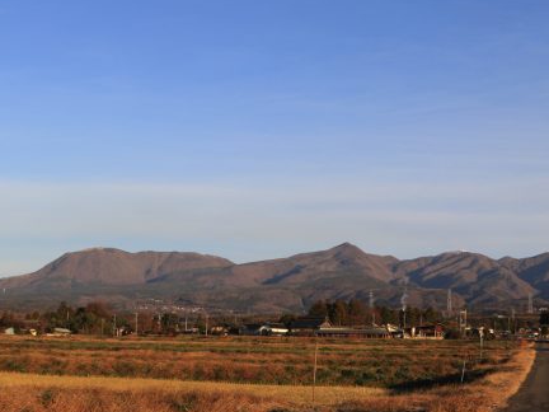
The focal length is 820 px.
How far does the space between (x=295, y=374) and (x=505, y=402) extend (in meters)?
26.4

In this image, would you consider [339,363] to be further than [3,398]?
Yes

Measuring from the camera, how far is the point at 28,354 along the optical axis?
244 feet

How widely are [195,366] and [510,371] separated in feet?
75.3

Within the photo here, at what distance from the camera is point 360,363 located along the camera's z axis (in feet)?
232

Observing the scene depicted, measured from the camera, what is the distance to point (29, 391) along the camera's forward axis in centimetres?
3519

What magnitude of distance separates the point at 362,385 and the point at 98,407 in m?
27.6

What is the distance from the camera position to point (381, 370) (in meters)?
61.4

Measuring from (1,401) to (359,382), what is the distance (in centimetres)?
2999

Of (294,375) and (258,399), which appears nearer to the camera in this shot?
(258,399)

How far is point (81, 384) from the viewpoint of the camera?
4680cm

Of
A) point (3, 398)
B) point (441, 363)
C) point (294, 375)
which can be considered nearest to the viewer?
point (3, 398)

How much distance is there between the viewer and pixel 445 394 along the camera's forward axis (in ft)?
113

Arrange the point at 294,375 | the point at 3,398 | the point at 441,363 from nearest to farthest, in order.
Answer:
the point at 3,398 < the point at 294,375 < the point at 441,363

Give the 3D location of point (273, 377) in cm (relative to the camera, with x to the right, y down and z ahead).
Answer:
(-2, 1182, 5707)

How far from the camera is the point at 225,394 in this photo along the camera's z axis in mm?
33954

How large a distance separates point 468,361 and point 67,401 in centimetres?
4885

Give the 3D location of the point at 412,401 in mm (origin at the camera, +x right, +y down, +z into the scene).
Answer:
(5183, 7329, 30778)

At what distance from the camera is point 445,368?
6410 centimetres

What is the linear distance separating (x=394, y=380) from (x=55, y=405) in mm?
31552

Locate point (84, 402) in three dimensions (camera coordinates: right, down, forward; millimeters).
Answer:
(-6918, 7169, 30495)

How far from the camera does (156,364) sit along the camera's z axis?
6423 cm

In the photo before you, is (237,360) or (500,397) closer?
(500,397)
